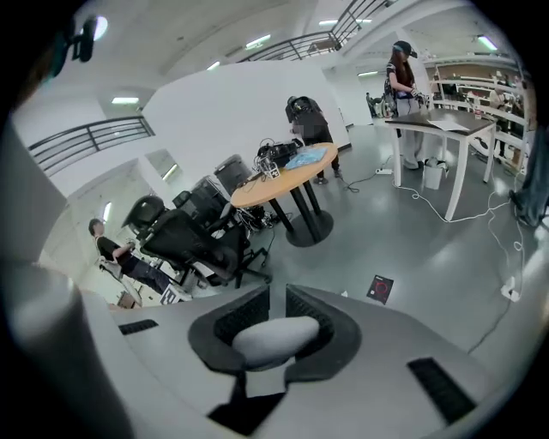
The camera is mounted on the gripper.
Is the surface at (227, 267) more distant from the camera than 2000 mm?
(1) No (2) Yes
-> 1
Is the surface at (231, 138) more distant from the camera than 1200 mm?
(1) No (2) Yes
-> 2
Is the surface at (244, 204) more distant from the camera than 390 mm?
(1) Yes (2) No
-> 1
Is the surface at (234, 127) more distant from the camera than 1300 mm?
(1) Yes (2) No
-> 1
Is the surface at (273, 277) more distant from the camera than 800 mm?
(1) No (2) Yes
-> 2
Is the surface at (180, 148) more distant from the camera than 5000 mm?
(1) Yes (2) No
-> 2
